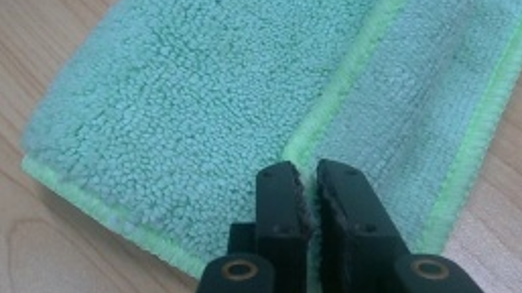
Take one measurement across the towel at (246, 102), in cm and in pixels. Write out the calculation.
Real size ≈ 12.4 cm
Edges: (41, 102), (504, 102)
Apparent size = 504 - 41 = 463 px
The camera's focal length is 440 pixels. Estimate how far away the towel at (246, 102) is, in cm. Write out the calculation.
Distance = focal length × real size / apparent size = 440 × 12.4 / 463 = 11.8 cm
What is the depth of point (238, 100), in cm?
12.0
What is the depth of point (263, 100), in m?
0.119
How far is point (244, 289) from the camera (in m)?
0.066
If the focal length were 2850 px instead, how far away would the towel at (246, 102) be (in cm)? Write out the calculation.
Distance = focal length × real size / apparent size = 2850 × 12.4 / 463 = 76.3 cm
